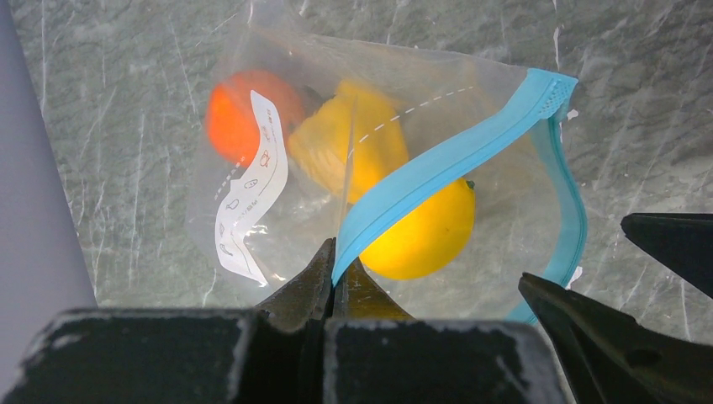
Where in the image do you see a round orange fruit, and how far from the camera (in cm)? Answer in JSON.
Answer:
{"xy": [240, 118], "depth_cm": 31.3}

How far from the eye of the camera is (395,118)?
0.296 meters

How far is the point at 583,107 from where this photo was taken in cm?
26.6

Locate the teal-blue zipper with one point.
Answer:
[445,164]

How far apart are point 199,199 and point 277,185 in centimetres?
9.2

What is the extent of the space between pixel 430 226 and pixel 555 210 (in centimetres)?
13.9

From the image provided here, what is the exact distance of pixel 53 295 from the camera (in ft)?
1.323

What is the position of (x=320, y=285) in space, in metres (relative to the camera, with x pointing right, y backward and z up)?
(-0.009, -0.095, -0.021)

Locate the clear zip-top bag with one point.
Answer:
[251,218]

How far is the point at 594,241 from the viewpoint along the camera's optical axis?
28.3 centimetres

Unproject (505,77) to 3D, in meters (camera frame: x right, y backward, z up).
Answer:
(0.115, -0.275, 0.096)

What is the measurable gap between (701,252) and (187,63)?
0.386 metres

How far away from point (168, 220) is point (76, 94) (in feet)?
0.533

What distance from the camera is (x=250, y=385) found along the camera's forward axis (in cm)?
3.6

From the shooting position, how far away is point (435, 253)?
8.56 inches

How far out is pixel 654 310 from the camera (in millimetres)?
283

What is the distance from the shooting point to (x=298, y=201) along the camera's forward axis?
0.334 meters

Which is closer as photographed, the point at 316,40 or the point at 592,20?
the point at 592,20

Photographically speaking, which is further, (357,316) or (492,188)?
(492,188)

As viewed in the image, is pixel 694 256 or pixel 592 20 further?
pixel 592 20
